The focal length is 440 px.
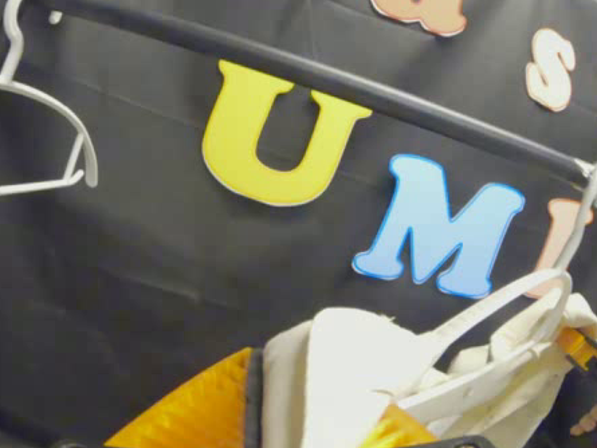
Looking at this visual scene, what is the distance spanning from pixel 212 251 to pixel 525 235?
0.731 m

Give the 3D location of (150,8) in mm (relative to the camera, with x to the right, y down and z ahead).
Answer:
(-322, -520, 778)

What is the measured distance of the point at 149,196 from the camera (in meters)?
0.834

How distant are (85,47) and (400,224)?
0.802 metres

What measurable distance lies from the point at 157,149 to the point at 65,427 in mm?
877

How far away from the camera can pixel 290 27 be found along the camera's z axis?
2.732ft

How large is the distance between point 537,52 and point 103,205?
3.692 feet

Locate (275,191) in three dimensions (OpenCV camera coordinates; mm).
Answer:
(-47, -76, 876)

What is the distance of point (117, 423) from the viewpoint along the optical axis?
0.912m

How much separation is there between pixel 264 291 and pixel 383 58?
63.5cm

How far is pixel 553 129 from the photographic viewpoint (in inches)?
37.43

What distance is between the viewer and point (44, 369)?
33.76 inches

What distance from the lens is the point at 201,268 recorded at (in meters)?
0.873

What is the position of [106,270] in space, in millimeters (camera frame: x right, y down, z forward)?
(-397, 127, 840)

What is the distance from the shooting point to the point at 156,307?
870mm

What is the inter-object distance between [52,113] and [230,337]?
2.171ft

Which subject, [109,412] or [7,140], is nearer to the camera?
[7,140]

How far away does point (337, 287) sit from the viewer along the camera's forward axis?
3.004 ft

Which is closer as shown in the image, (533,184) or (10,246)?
(10,246)

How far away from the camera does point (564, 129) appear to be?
959 mm
